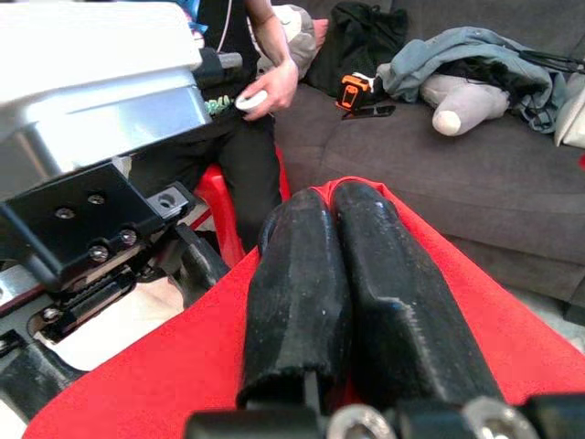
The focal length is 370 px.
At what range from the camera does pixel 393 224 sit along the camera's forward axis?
2.80 inches

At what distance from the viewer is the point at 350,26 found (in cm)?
115.8

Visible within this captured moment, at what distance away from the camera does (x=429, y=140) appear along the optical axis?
0.901m

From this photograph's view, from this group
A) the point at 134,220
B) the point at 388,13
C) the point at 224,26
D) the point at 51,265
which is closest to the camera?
the point at 51,265

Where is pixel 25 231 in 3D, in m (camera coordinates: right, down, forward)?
(-0.082, 0.005, 0.113)

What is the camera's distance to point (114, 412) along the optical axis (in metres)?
0.070

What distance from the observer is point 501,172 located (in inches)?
32.19

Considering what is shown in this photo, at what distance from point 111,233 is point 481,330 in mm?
116

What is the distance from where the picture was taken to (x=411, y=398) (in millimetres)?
63

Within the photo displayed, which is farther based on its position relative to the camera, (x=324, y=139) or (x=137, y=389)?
(x=324, y=139)

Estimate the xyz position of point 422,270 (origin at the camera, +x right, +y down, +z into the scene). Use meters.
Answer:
(0.022, 0.009, 0.062)

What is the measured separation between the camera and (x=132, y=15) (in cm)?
8.1

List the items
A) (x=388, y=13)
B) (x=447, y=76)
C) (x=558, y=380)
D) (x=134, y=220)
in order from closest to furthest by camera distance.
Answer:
(x=558, y=380), (x=134, y=220), (x=447, y=76), (x=388, y=13)

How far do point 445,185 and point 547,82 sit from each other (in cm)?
34.8

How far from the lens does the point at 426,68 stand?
0.953 metres

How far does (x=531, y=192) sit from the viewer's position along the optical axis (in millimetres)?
787

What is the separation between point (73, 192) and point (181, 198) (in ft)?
0.131

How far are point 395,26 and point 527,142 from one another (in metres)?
0.583

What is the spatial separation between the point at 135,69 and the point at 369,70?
1.191 meters

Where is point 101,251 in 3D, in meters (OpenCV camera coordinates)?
(-0.065, 0.012, 0.125)

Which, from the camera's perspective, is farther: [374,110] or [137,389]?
[374,110]

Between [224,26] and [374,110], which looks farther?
[374,110]
